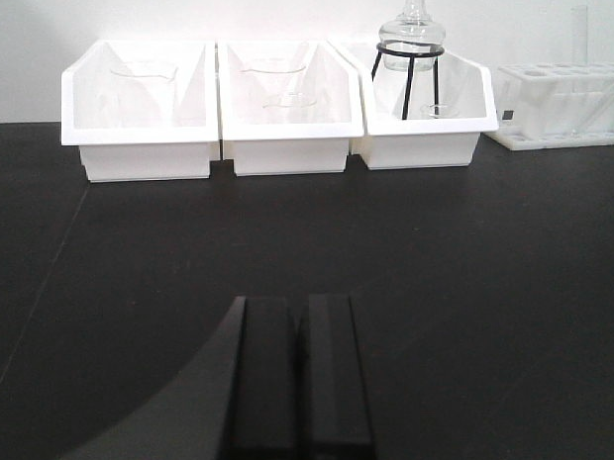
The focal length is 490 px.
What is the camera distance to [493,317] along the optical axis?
1.223ft

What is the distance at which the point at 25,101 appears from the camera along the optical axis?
0.681 meters

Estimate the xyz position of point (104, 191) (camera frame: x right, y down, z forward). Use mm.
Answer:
(-216, -41, 521)

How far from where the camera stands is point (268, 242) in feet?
1.473

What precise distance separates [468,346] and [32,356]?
28.9 centimetres

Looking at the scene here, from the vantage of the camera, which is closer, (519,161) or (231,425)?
(231,425)

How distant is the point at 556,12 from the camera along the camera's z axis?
75.1 cm

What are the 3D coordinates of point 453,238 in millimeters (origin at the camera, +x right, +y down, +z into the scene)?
(137, 8, 467)

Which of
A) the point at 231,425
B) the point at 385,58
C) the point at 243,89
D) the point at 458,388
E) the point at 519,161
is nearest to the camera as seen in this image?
the point at 231,425

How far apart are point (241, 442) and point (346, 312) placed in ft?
0.122

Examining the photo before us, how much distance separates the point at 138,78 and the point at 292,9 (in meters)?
0.234

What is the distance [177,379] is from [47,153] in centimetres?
60.9

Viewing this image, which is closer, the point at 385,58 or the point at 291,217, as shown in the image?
the point at 291,217

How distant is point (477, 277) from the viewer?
1.364 ft

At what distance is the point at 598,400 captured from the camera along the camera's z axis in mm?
310

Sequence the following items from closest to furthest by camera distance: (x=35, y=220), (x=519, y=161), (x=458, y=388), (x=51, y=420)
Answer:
1. (x=51, y=420)
2. (x=458, y=388)
3. (x=35, y=220)
4. (x=519, y=161)

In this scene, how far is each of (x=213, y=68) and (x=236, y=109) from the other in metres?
0.065

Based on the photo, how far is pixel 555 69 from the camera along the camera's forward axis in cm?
65.5

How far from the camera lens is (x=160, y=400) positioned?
0.258ft

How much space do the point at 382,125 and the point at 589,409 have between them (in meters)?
0.344

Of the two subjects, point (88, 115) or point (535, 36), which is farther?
point (535, 36)

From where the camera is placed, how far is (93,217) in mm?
475

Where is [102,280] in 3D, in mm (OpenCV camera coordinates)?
(-162, 40, 392)
